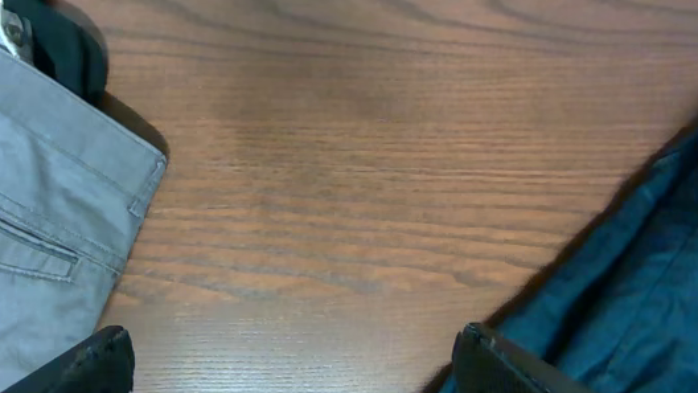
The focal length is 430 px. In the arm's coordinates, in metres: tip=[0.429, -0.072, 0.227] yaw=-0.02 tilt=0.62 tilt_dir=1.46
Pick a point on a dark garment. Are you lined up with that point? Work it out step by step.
Dark garment: pixel (70, 61)
Where the gripper would land, going straight down: (272, 291)
Gap right in the picture ≈ -0.151 m
Gap up in the picture ≈ 0.165 m
Picture right, in the arm's axes = (cos(yaw), sin(yaw)) = (cos(-0.02), sin(-0.02)) = (1.000, -0.020)
Picture up, in the arm's axes = (-sin(yaw), cos(yaw)) = (0.020, 1.000)
Move = gap right × picture right + gap up × picture up = -0.151 × (1.000, -0.020) + 0.165 × (0.020, 1.000) = (-0.148, 0.168) m
Goal = tip + move = (0.429, -0.072) + (-0.148, 0.168) = (0.281, 0.096) m
Distance to move = √((-0.148)² + 0.168²) = 0.224 m
Lined up (within 0.02 m)? 0.224 ≥ 0.02, so no
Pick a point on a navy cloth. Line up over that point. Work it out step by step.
Navy cloth: pixel (616, 320)
Where the gripper would land, going straight down: (272, 291)
Gap right in the picture ≈ 0.262 m
Gap up in the picture ≈ -0.022 m
Picture right, in the arm's axes = (cos(yaw), sin(yaw)) = (cos(-0.02), sin(-0.02)) = (1.000, -0.020)
Picture up, in the arm's axes = (-sin(yaw), cos(yaw)) = (0.020, 1.000)
Move = gap right × picture right + gap up × picture up = 0.262 × (1.000, -0.020) + (-0.022) × (0.020, 1.000) = (0.262, -0.027) m
Goal = tip + move = (0.429, -0.072) + (0.262, -0.027) = (0.691, -0.099) m
Distance to move = √(0.262² + (-0.027)²) = 0.263 m
Lined up before moving (within 0.02 m)? 0.263 ≥ 0.02, so no
